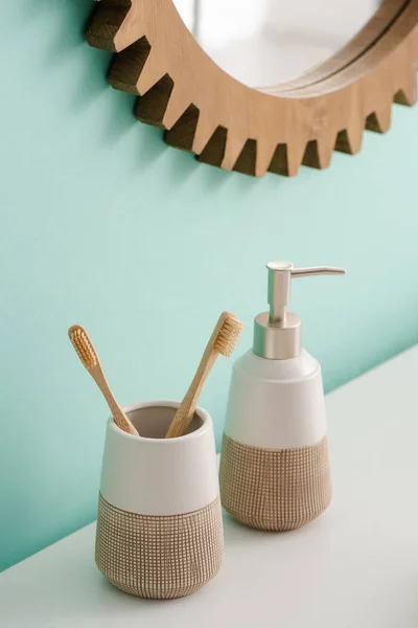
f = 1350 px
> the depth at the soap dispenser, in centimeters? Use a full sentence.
The soap dispenser is at a depth of 90.7 centimetres.
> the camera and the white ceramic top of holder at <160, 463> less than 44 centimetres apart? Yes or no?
no
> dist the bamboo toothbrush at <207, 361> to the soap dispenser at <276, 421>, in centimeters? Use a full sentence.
The distance separating the bamboo toothbrush at <207, 361> and the soap dispenser at <276, 421> is roughly 8.2 centimetres.
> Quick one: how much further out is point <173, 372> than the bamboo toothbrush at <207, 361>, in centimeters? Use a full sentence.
From the viewpoint, point <173, 372> is farther than the bamboo toothbrush at <207, 361> by approximately 17.0 centimetres.
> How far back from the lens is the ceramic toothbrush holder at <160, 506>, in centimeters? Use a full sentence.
From the viewpoint of this photo, the ceramic toothbrush holder at <160, 506> is 81.9 centimetres away.
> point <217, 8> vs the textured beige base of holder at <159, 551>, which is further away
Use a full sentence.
Given point <217, 8> and the textured beige base of holder at <159, 551>, the farther one from the lens is point <217, 8>.
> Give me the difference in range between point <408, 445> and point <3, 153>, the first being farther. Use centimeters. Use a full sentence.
The depth of point <408, 445> exceeds that of point <3, 153> by 21.9 centimetres.
